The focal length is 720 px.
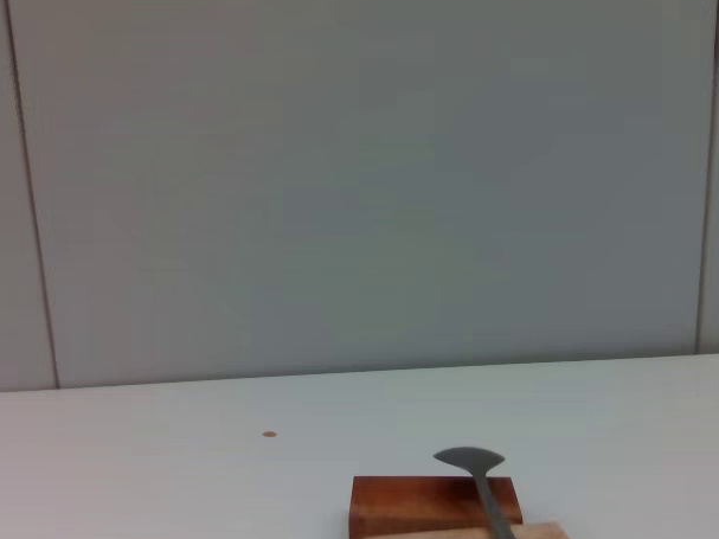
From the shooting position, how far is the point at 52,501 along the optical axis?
308 mm

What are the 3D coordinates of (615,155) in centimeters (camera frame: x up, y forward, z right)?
(6.7, 43.2, 15.1)

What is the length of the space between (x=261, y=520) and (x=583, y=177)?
275 mm

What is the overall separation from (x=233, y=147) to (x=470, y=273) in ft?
0.53

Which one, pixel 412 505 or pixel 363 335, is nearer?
pixel 412 505

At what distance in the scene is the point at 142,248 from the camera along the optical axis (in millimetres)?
427

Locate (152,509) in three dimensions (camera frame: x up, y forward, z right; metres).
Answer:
(-0.099, 0.298, -0.085)

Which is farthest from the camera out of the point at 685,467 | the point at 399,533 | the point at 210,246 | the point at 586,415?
the point at 210,246

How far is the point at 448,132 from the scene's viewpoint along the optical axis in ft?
1.38

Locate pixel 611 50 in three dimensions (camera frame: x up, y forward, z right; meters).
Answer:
(0.125, 0.417, 0.144)

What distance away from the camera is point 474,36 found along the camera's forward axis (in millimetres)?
409

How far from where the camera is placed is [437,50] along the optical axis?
410 mm

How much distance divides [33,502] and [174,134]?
20.8cm

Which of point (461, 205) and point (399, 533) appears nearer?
point (399, 533)

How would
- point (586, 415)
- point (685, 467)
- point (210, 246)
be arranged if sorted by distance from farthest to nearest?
point (210, 246)
point (586, 415)
point (685, 467)

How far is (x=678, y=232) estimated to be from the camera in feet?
1.47

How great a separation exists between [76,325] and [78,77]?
145 millimetres

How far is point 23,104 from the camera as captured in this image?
1.323 ft

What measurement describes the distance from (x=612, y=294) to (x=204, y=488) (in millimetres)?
276

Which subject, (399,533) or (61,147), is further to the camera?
(61,147)

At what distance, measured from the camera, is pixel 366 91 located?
1.354ft

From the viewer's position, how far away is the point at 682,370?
43.1cm

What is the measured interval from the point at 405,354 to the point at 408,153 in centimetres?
12.5
